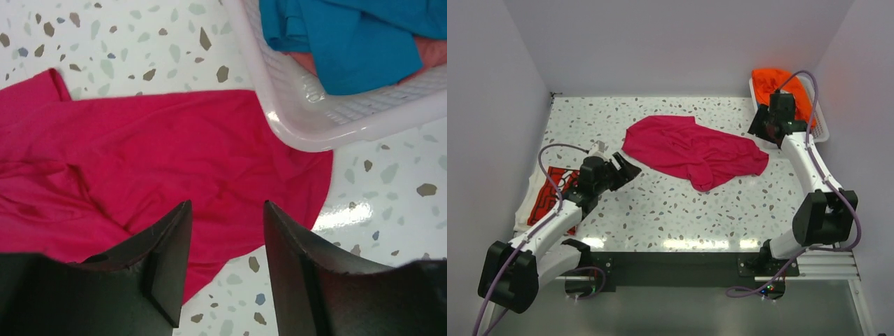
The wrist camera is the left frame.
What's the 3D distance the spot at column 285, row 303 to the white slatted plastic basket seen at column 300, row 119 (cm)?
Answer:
about 17 cm
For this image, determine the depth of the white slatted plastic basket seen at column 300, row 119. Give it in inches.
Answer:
about 9 in
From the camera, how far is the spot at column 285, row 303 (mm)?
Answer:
about 91 mm
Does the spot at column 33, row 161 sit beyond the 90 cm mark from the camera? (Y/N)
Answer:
N
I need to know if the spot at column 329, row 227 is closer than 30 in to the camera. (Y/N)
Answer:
Y
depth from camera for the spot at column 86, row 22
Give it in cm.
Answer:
about 34 cm
